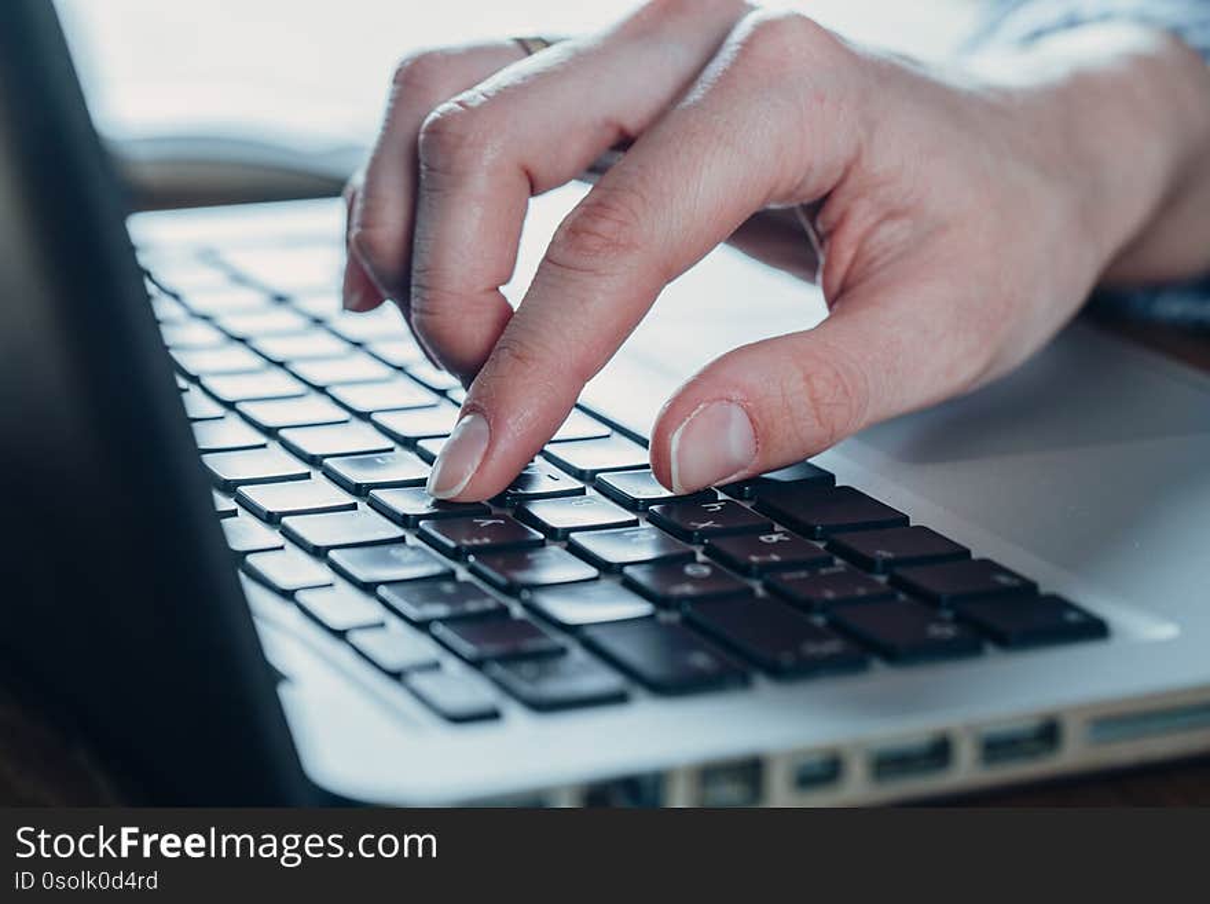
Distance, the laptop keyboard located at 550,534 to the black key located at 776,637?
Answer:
Approximately 2.1 inches
